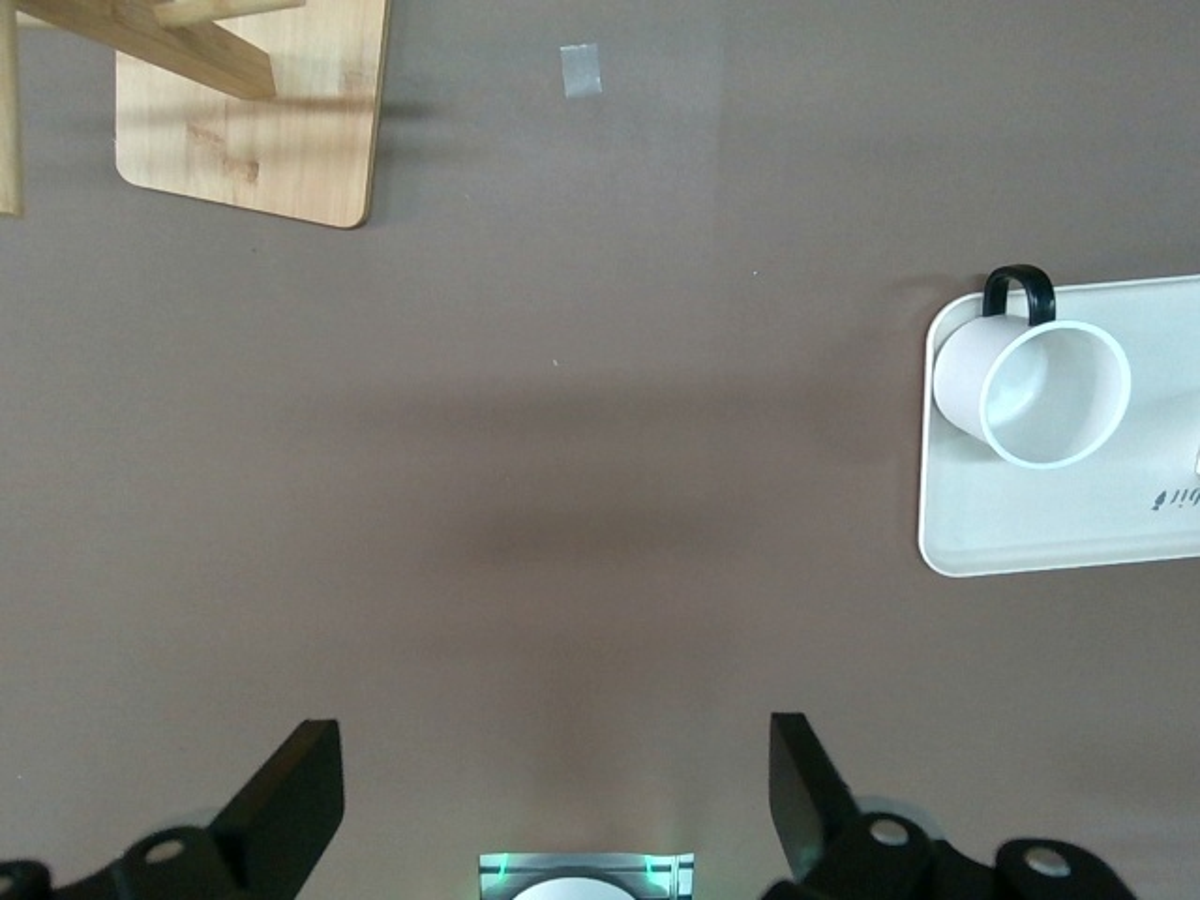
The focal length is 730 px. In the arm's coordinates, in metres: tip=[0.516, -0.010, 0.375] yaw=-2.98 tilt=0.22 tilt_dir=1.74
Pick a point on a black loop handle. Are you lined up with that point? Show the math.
Black loop handle: pixel (1035, 282)
Going straight down, the gripper lands at: (588, 386)
Gap right in the image ≈ 0.282 m
Gap up in the image ≈ 0.072 m
Image right, in the arm's axes = (cos(yaw), sin(yaw)) = (cos(-2.98), sin(-2.98)) = (-0.987, -0.161)
Image up, in the arm's axes = (-sin(yaw), cos(yaw)) = (0.161, -0.987)
Move = gap right * image right + gap up * image up = 0.282 * (-0.987, -0.161) + 0.072 * (0.161, -0.987) = (-0.267, -0.116) m
Target = tip + move = (0.516, -0.010) + (-0.267, -0.116) = (0.249, -0.126) m
Length of the move = sqrt((-0.267)^2 + (-0.116)^2) = 0.291 m
Lined up (within 0.02 m)? 0.291 >= 0.02, so no
